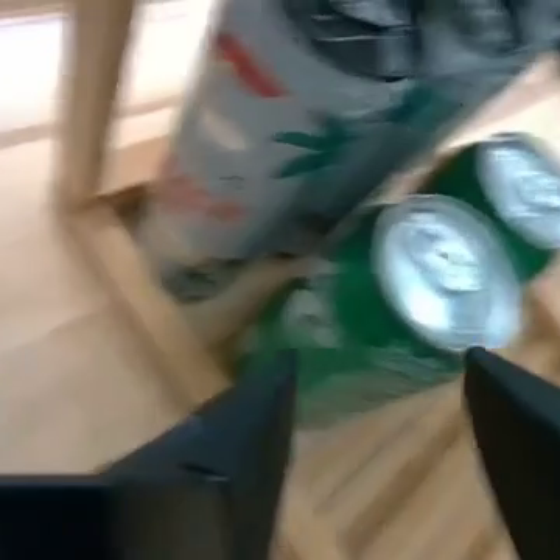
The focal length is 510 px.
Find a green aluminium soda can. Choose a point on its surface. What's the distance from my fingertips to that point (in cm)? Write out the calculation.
Where the fingertips would meet: pixel (385, 372), depth ≈ 11.0 cm
Green aluminium soda can: pixel (406, 297), depth ≈ 14.7 cm
Forward = object depth − fingertip depth = 14.7 − 11.0 = 3.7 cm
Right of the fingertips ≈ 1.0 cm
Down from the fingertips ≈ -1.5 cm
Distance = √(forward² + right² + down²) = √(3.7² + 1.0² + (-1.5)²) = 4.1 cm
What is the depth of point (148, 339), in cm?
22.4
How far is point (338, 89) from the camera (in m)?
0.127
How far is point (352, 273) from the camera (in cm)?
15.9
